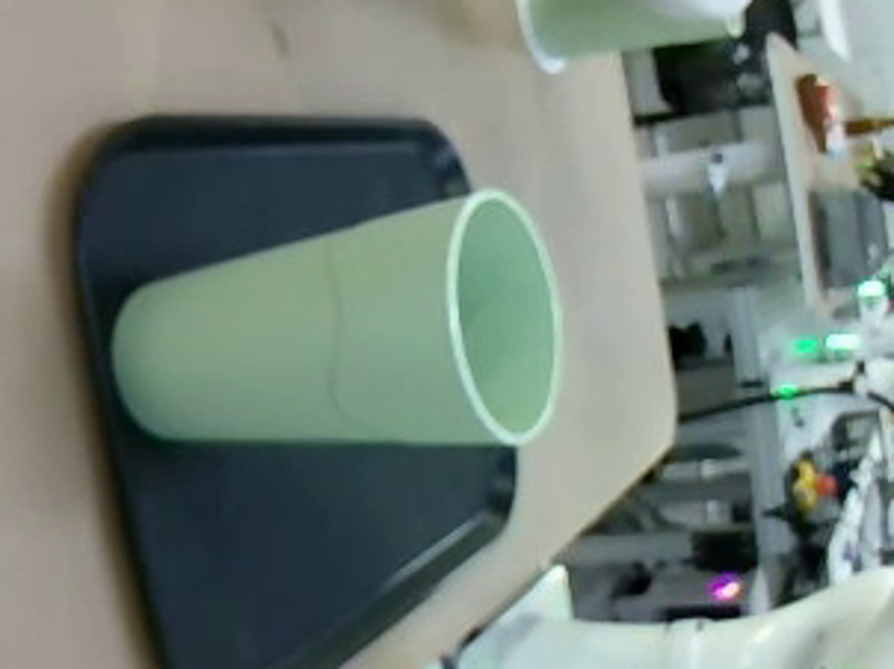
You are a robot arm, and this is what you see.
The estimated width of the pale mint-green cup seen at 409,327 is 0.072 meters.
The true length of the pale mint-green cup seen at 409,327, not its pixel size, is 0.170 meters.
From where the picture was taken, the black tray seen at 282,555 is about 0.493 meters away.
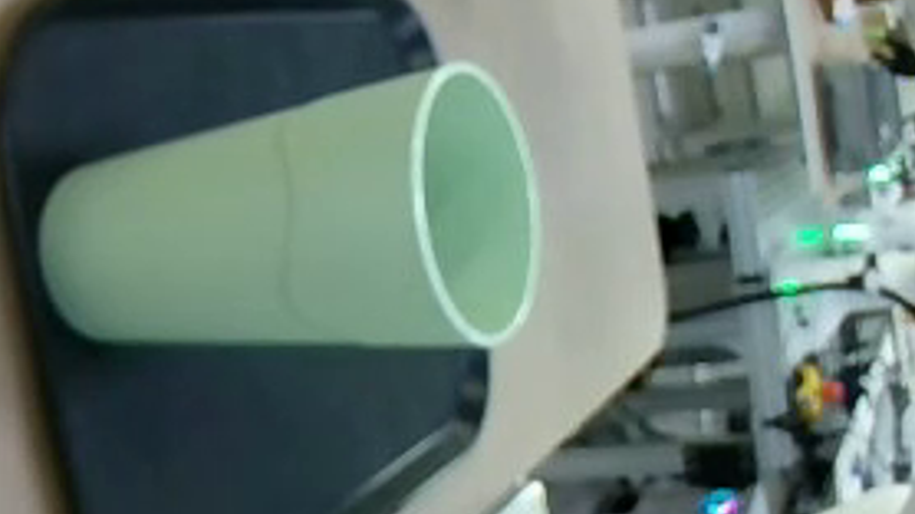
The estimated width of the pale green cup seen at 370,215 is 0.072 meters.
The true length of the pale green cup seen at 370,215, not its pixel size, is 0.174 meters.
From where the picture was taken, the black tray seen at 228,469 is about 0.493 meters away.
